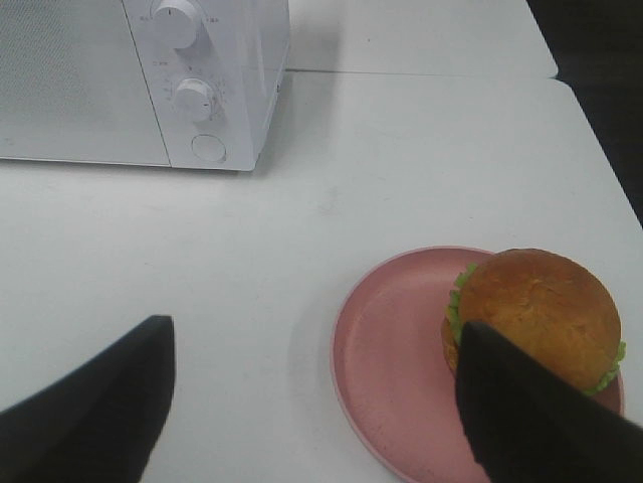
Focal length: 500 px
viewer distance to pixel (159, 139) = 52 cm.
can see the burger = YES.
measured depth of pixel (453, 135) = 60 cm.
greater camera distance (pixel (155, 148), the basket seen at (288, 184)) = No basket in this image.
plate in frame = YES.
